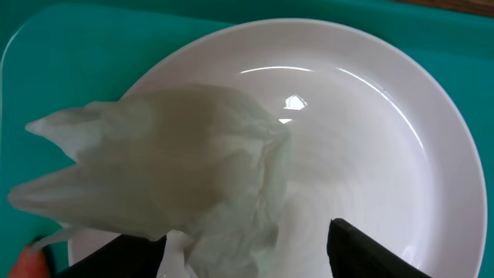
**Question:** how far to strafe and how far to raise or lower to aim at the white plate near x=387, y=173
Answer in centimeters.
**Answer:** right by 7.2 centimeters; up by 0.1 centimeters

**Question:** Compute the depth of the white plate in camera coordinates. Answer in centimeters.
**Answer:** 12.7 centimeters

